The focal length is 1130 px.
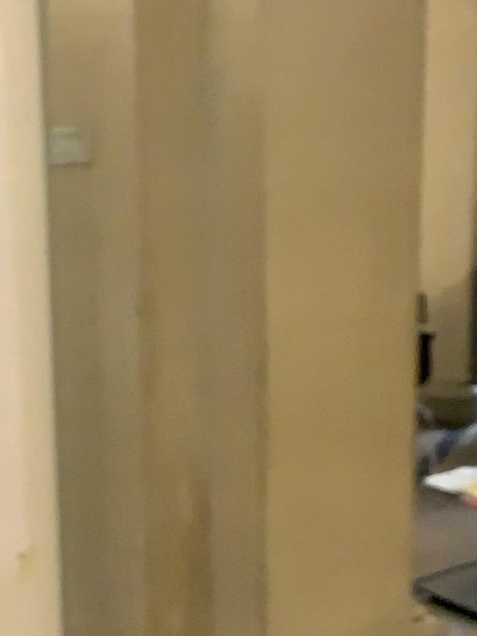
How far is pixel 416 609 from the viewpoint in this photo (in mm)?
3158

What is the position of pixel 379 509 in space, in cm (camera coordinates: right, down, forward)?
(37, 50, 293)

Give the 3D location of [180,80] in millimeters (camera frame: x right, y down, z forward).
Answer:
(-136, -553, 2669)

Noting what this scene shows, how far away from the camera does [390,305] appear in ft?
9.33

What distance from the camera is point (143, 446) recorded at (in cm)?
275

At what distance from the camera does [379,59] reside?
276 centimetres

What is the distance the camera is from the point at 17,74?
2.49 meters

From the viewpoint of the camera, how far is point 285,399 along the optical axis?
8.78ft

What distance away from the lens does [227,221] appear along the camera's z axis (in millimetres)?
2672

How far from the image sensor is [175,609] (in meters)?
2.82

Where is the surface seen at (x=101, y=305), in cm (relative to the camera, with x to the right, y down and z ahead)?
(-33, -3, 270)

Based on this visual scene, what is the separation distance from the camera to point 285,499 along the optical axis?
8.87ft
